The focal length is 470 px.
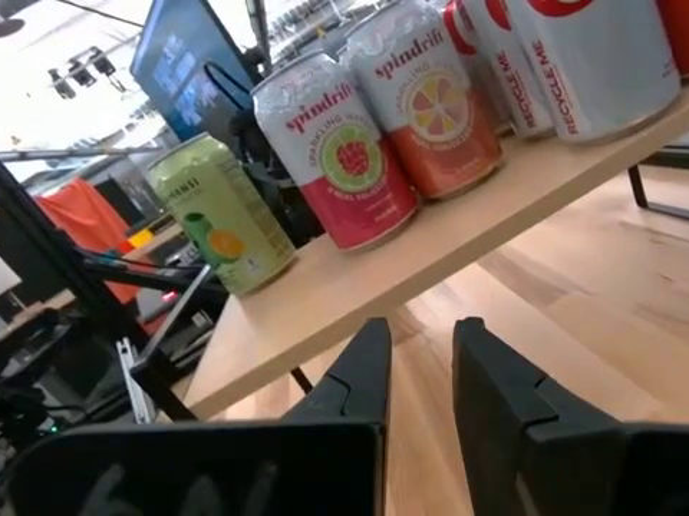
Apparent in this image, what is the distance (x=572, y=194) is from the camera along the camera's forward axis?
239mm

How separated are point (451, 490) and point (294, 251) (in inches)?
8.90

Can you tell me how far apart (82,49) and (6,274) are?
2150mm

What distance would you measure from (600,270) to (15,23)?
5300 millimetres

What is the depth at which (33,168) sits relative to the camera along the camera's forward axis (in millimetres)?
4558

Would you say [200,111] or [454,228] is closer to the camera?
[454,228]

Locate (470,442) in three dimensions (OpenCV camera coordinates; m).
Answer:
(0.023, 0.034, 0.083)

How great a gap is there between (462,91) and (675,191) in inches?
11.77

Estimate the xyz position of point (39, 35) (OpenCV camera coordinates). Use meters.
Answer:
(-2.684, -1.971, 4.281)

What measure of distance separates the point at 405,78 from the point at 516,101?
0.079 metres

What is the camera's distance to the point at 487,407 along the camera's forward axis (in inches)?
2.91

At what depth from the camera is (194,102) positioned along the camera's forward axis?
5.505 feet

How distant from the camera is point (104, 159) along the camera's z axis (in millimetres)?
4585

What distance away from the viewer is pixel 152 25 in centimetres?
160.5

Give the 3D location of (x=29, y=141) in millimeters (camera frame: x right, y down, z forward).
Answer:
(-2923, -1089, 4517)

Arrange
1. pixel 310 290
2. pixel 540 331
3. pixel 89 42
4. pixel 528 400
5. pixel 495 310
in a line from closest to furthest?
pixel 528 400 < pixel 310 290 < pixel 540 331 < pixel 495 310 < pixel 89 42

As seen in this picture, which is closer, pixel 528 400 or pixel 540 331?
pixel 528 400

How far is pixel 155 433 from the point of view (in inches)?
1.57

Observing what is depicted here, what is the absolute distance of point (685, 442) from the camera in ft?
0.112

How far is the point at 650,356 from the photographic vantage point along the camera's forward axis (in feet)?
0.943

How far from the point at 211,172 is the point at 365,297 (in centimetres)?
18.0

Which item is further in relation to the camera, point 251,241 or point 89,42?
point 89,42

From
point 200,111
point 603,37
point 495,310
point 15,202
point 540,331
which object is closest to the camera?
point 603,37
